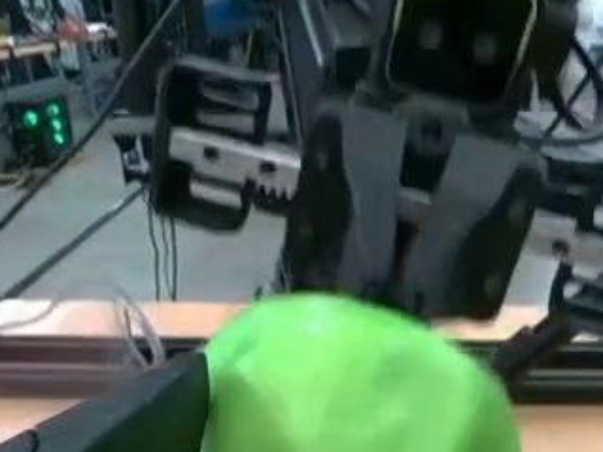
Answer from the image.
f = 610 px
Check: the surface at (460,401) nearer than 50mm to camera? no
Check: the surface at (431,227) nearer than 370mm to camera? yes
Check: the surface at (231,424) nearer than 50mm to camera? no
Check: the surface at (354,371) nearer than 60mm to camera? no
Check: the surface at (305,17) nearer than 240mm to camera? no
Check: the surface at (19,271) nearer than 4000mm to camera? yes
